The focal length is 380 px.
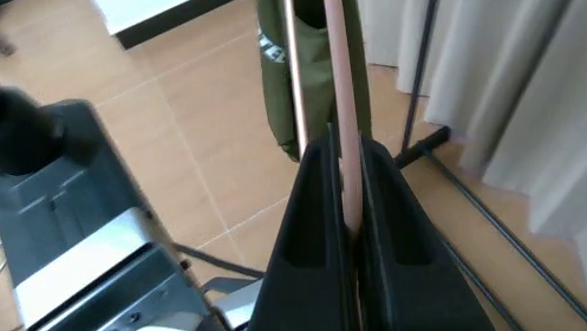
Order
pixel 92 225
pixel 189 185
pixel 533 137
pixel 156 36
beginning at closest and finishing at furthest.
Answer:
1. pixel 92 225
2. pixel 533 137
3. pixel 189 185
4. pixel 156 36

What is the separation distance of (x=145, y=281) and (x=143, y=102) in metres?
1.347

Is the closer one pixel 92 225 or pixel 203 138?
pixel 92 225

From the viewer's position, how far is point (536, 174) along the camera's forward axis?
100.6 centimetres

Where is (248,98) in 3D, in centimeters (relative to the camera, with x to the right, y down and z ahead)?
(-17.2, -25.8, 149.6)

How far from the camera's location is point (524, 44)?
2.640ft

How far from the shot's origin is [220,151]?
1.402 meters

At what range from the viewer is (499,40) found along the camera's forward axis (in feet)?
2.707

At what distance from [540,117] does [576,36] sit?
0.227 metres

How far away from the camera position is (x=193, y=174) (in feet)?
4.517

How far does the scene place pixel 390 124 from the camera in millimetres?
1309

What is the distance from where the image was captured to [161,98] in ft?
5.187

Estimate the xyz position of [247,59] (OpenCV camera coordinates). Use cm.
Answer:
(-18.8, -43.6, 159.2)

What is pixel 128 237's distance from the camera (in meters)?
0.396

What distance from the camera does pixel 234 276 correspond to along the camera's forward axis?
1161mm

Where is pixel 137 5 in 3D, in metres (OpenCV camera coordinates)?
(-0.709, -0.730, 1.777)

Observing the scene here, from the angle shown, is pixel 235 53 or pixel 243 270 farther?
pixel 235 53

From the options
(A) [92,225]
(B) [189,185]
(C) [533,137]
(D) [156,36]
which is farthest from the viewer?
(D) [156,36]

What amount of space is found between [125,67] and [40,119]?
1394mm

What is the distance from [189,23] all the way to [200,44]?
15.6cm

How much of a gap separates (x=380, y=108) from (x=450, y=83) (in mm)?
336

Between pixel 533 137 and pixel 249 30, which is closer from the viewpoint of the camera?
pixel 533 137

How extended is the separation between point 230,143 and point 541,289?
1063mm
